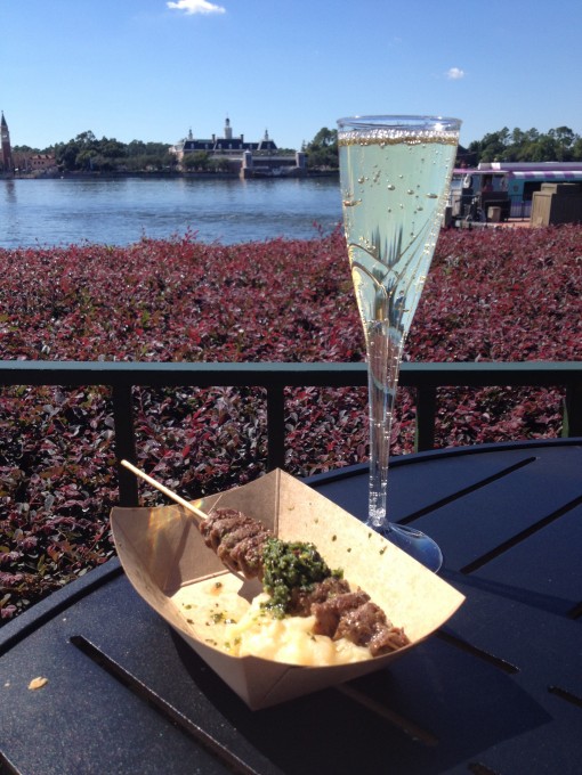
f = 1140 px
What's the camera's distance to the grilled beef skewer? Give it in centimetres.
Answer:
45.1cm
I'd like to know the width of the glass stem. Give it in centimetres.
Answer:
1.0cm
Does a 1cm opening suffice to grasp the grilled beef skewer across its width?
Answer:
no
